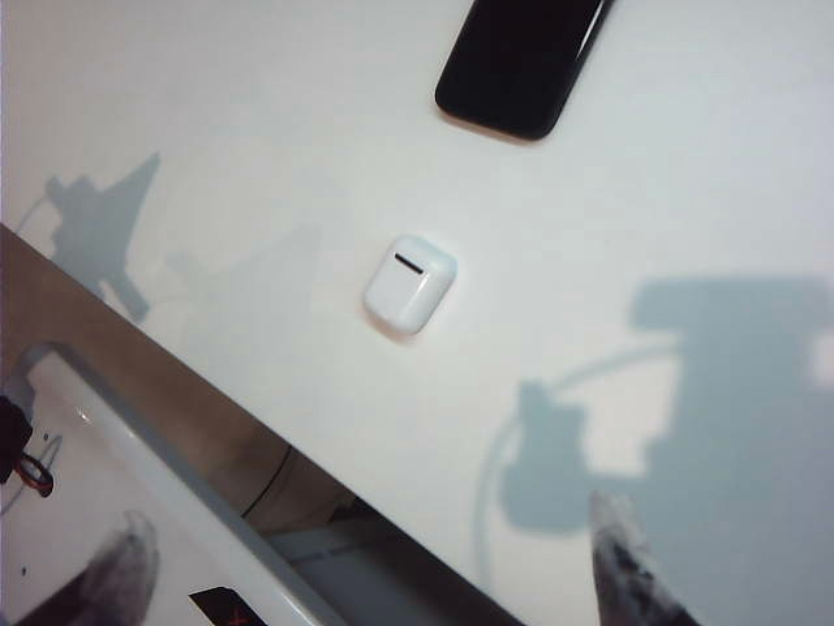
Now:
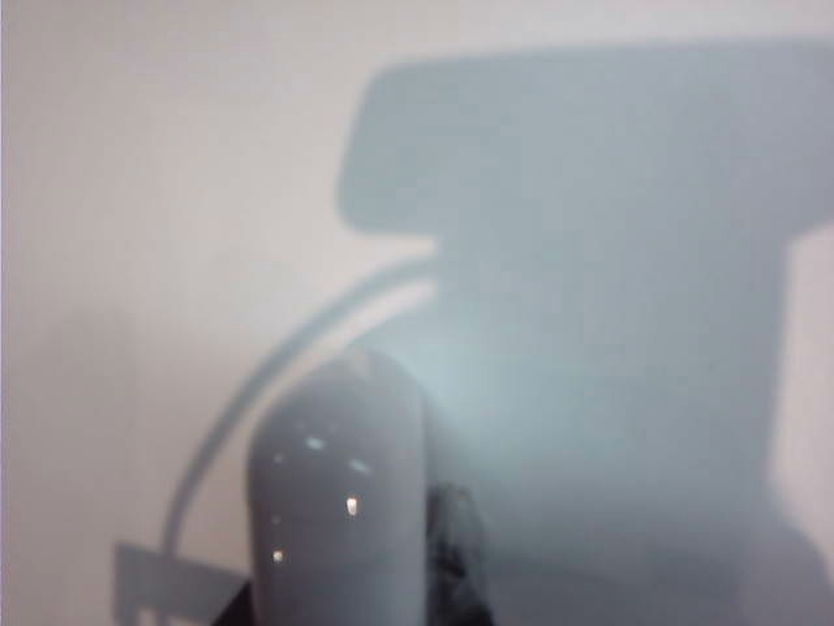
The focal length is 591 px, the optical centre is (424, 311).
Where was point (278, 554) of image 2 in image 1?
moved
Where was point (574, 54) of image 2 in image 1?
[492, 196]
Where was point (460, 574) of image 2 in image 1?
on the gripper
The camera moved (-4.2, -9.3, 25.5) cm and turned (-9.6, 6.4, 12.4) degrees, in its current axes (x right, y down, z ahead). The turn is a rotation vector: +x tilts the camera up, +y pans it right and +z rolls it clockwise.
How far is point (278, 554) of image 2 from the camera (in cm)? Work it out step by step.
Match in image 1: it moved, so can't triangulate
Depth by eye ≈ 8.3 cm
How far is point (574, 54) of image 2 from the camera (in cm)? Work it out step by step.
Match in image 1: (492, 196)
Lens distortion: small
With the camera's turn undone = (492, 196) rotated by (9.6, -6.4, -12.4) degrees = (389, 85)
Shift in x = 389 - 574 = -185 px
Pixels from centre = 389 - 424 = -35 px
Depth = (focal length × move right - pixels from centre × move ahead) / shift = (591 × (-4.2) - (-35) × 25.5) / (-185) = (-2482.2 - (-892.5)) / (-185) = -1589.7 / (-185) = 8.6 cm
